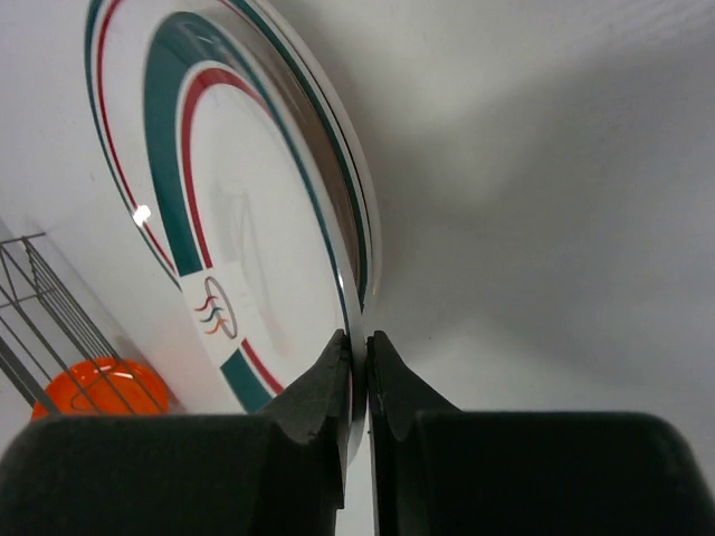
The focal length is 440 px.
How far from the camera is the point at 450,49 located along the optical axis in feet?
0.450

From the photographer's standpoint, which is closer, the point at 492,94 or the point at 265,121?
the point at 492,94

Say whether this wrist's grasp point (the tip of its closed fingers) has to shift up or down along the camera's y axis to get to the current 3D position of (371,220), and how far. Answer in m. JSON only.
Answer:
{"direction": "up", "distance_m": 0.043}

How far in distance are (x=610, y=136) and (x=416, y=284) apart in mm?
97

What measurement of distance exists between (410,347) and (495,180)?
100 millimetres

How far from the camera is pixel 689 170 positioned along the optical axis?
4.48 inches

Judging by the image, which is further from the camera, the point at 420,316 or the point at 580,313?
the point at 420,316

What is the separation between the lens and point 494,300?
0.568ft

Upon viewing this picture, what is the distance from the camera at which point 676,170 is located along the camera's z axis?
0.116 metres

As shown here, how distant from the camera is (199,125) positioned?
8.56 inches

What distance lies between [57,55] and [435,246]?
0.306 meters

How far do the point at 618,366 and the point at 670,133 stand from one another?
0.267ft

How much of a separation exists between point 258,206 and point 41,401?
1.378ft

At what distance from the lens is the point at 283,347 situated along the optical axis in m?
0.265

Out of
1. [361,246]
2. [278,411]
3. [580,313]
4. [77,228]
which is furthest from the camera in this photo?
[77,228]

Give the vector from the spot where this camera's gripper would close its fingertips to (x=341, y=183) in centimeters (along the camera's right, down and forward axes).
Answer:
(-0.6, -5.6, 1.5)

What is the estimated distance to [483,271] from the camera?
170 millimetres

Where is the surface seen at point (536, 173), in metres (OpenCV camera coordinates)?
(0.055, -0.031, 0.139)

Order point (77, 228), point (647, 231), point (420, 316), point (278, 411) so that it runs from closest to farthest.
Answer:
1. point (278, 411)
2. point (647, 231)
3. point (420, 316)
4. point (77, 228)

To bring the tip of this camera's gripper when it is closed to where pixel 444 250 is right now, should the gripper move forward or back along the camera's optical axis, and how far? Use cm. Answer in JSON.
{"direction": "forward", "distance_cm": 2.8}

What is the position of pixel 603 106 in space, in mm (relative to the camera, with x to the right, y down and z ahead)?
(66, -45, 119)

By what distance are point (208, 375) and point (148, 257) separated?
0.129 metres

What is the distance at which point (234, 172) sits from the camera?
0.220m

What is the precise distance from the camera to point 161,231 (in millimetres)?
270

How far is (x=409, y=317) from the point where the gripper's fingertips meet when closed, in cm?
6.4

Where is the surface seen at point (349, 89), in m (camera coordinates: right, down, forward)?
(-0.005, -0.069, 0.168)
